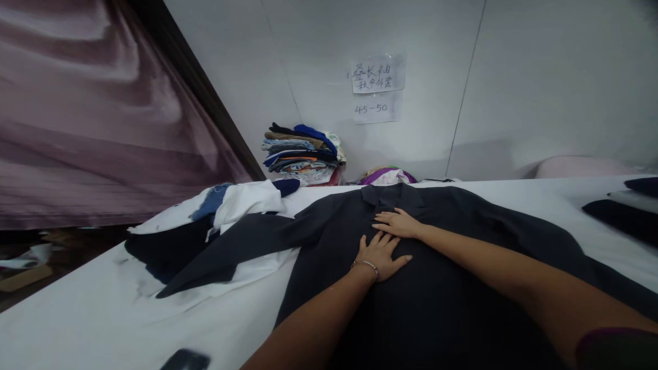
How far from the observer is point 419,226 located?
0.39 m

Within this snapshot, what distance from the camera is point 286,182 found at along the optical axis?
2.790ft

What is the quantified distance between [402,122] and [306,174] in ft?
2.57

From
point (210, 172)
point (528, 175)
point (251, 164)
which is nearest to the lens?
point (528, 175)

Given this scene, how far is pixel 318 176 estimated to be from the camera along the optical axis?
3.474 ft

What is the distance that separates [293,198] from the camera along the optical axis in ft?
2.51

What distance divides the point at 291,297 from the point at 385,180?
1.01 metres

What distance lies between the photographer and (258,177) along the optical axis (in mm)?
1947

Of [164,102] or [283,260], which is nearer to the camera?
[283,260]

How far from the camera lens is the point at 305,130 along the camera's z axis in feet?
3.85

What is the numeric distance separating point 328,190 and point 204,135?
1.43 m

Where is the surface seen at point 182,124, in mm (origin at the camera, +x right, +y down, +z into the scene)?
(-1056, -582, 1401)

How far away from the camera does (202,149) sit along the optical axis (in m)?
1.54

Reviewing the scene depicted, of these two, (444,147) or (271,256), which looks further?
(444,147)

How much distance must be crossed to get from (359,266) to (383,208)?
0.27 m

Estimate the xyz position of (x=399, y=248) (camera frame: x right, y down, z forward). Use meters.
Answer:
(0.174, 0.208, 0.404)

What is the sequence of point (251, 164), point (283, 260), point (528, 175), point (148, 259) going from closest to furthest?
point (283, 260), point (148, 259), point (528, 175), point (251, 164)

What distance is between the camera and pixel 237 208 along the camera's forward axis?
532mm

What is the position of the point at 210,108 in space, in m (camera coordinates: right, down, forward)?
(-1.016, -0.876, 1.653)

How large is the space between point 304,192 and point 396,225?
482 millimetres

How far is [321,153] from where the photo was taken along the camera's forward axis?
3.427ft

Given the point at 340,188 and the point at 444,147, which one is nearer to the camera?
the point at 340,188

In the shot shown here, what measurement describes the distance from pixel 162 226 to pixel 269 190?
1.129 feet
